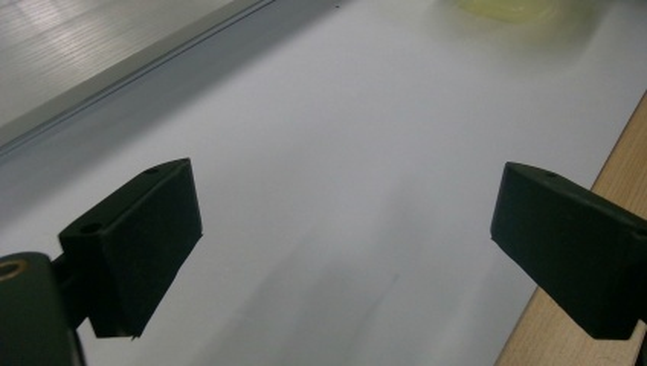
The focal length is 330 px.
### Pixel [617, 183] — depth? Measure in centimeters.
17.3 cm

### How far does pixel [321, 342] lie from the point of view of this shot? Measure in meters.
0.123 m

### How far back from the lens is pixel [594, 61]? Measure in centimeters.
21.4 cm

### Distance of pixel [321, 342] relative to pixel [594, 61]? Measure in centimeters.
24.3 cm

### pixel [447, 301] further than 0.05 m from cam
yes

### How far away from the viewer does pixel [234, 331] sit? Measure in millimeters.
125 mm

